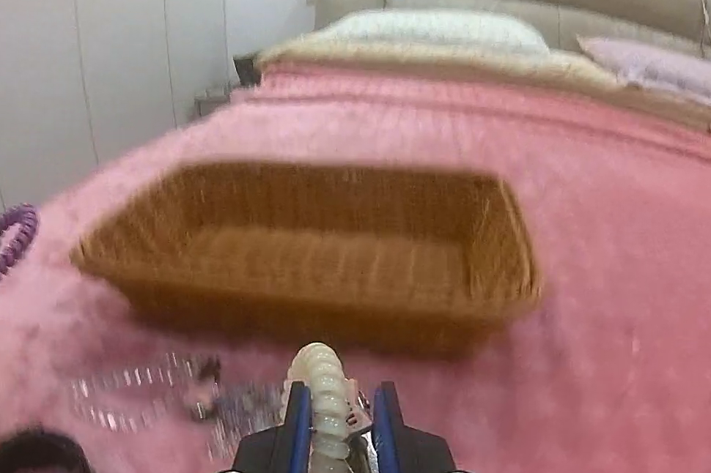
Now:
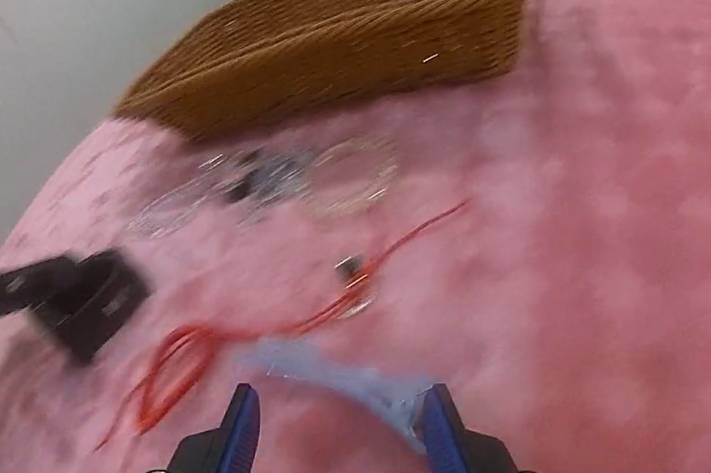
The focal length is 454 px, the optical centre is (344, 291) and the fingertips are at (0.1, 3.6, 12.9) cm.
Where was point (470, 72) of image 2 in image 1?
[446, 352]
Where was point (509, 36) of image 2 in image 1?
[494, 331]
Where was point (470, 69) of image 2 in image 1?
[447, 351]
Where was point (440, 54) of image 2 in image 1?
[425, 335]
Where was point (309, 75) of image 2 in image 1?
[290, 312]
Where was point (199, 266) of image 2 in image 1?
out of view
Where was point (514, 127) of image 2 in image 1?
[481, 421]
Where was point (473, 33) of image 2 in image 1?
[463, 327]
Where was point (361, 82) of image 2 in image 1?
[340, 331]
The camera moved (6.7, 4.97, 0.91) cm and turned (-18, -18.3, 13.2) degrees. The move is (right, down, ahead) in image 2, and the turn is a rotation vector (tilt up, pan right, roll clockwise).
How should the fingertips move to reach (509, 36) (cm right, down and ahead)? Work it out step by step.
In image 1: (494, 331)
Lens distortion: too large to triangulate
Depth ≈ 18.6 cm
Right of the camera ≈ 8.1 cm
Down from the camera ≈ -12.5 cm
Offset = (right, down, depth) - fingertips = (8.1, -12.5, 18.6) - (0.1, 3.6, 12.9) = (8.0, -16.1, 5.7) cm
Between the fingers? no
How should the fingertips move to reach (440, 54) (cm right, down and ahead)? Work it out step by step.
In image 1: (425, 335)
Lens distortion: noticeable, but triangulation still works here
Corrected for the turn = (425, 335) rotated by (18, 18.3, -13.2) degrees = (586, 145)
Disparity in x = 586 - 440 = 146 px
Pixels from centre = 586 - 344 = 242 px
Depth = (focal length · move right - pixels from centre · move ahead) / disparity = (454 · 6.7 - 242 · 0.91) / 146 = (3041.8 - 220.22) / 146 = 2821.58 / 146 = 19.3 cm
Right of the camera ≈ 4.6 cm
Down from the camera ≈ -11.4 cm
Offset = (right, down, depth) - fingertips = (4.6, -11.4, 19.3) - (0.1, 3.6, 12.9) = (4.5, -15.0, 6.4) cm
Between the fingers? no
